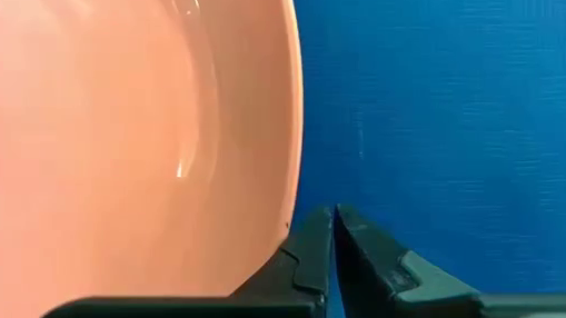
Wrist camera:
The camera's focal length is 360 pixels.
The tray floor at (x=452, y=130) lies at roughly twelve centimetres from the camera.
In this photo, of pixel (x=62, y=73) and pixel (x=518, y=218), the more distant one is pixel (x=62, y=73).
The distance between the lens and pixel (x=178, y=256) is thirteen centimetres.
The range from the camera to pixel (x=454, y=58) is eleven centimetres.
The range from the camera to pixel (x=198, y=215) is thirteen centimetres.
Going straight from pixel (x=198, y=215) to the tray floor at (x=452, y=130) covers nine centimetres.
